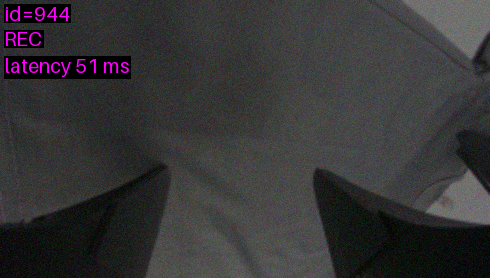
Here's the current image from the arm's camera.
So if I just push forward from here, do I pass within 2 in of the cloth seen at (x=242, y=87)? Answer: yes
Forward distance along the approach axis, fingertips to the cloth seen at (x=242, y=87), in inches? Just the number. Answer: 1.4
